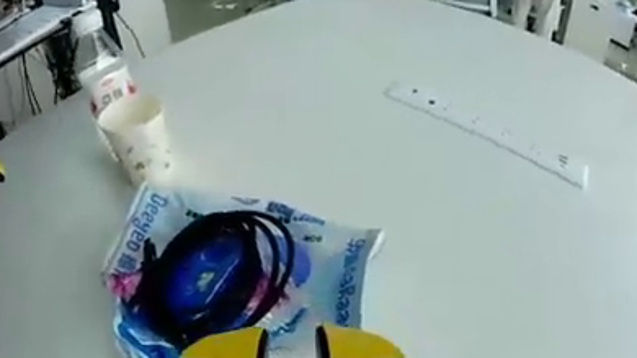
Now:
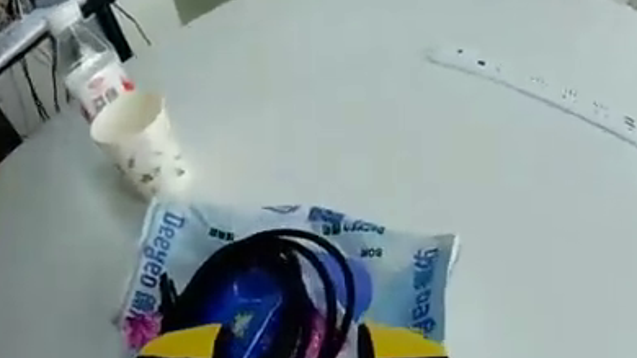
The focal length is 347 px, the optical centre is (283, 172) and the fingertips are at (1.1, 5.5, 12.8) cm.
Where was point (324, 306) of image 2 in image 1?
[270, 267]
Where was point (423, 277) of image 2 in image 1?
[351, 258]
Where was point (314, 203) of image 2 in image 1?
[272, 198]
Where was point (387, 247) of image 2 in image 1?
[327, 235]
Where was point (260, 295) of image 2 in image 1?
[222, 256]
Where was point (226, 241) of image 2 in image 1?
[198, 217]
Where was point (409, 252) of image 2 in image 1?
[343, 240]
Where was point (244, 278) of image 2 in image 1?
[210, 247]
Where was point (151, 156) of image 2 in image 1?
[146, 147]
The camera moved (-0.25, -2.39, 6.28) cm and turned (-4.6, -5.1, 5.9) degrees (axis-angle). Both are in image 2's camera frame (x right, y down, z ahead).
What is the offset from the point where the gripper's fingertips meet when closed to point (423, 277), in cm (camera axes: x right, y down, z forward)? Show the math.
Same point in image 1: (351, 258)
Lens distortion: too large to triangulate
Estimated depth ≈ 18.2 cm
Right of the camera ≈ 8.1 cm
Down from the camera ≈ 6.0 cm
Offset = (right, down, depth) - fingertips = (8.1, 6.0, 18.2) - (1.1, 5.5, 12.8) = (7.0, 0.5, 5.4) cm
If I closed now, would that point be between the fingertips? no
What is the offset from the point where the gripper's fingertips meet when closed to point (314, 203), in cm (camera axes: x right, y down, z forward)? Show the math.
Same point in image 1: (272, 198)
Lens distortion: small
Corrected for the turn = (272, 198) rotated by (4.6, 5.1, -5.9) degrees = (304, 170)
Shift in y = 170 - 203 = -33 px
Pixels from centre = 170 - 172 = -2 px
Depth = (focal length · move down - pixels from centre · move ahead) / shift = (347 · (-2.39) - (-2) · 6.28) / (-33) = (-829.33 - (-12.56)) / (-33) = -816.77 / (-33) = 24.8 cm
Right of the camera = (x - centre x) · depth / focal length = (314 - 283) · 24.8 / 347 = 2.2 cm
Down from the camera = (y - centre y) · depth / focal length = (203 - 172) · 24.8 / 347 = 2.2 cm
Offset = (right, down, depth) - fingertips = (2.2, 2.2, 24.8) - (1.1, 5.5, 12.8) = (1.1, -3.3, 12.0) cm
If I closed now, would that point be between the fingertips? no
